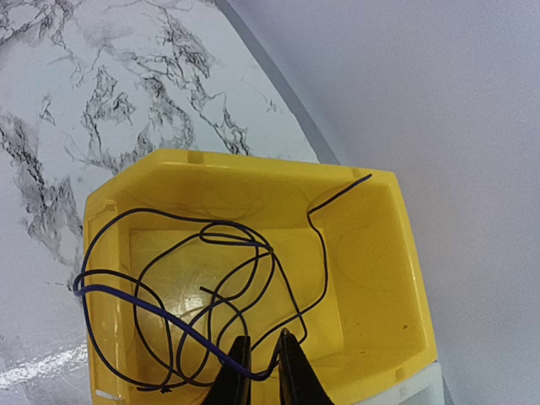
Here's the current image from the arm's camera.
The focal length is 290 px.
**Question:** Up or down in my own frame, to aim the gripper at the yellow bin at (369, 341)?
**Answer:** Down

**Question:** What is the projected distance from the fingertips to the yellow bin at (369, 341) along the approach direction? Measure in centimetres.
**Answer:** ~4.8 cm

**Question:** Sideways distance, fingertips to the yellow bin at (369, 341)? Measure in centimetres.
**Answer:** Right by 6.9 cm

